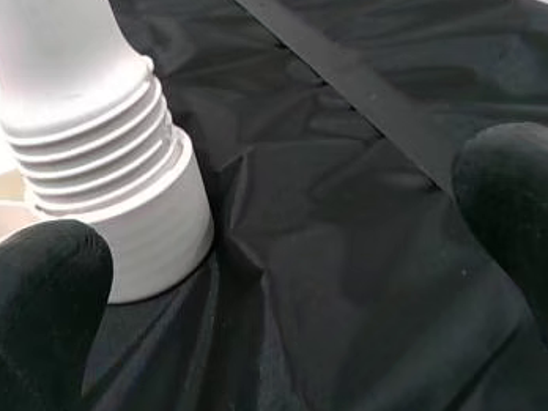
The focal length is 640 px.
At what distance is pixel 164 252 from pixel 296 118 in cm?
9.6

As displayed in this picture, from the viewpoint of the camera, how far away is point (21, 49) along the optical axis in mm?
168

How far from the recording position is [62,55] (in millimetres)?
173

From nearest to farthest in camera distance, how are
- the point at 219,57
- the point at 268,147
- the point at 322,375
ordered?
the point at 322,375 → the point at 268,147 → the point at 219,57

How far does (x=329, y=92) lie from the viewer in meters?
0.28

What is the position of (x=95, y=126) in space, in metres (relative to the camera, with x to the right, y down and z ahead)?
(-0.051, -0.023, 0.178)

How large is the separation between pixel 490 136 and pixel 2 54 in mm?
133

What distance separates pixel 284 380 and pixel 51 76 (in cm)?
10.4

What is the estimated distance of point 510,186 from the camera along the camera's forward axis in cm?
9.0

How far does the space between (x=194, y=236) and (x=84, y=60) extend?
0.07 metres

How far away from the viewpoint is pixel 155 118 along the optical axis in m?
0.19

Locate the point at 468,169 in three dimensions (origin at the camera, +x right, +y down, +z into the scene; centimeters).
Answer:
(3.0, -0.6, 10.2)

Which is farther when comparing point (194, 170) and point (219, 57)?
point (219, 57)

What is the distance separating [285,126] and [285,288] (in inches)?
3.62

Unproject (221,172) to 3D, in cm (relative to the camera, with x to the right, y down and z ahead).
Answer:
(-2.0, -1.3, 24.2)

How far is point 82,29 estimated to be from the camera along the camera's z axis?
173 millimetres

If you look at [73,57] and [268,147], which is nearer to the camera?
[73,57]

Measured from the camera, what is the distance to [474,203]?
101mm

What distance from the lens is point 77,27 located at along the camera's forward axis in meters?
0.17

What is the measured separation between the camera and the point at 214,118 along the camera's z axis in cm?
27.9

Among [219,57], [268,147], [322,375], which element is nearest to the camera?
[322,375]

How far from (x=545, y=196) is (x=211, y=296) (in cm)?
13.5

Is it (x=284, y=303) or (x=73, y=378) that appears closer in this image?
(x=73, y=378)
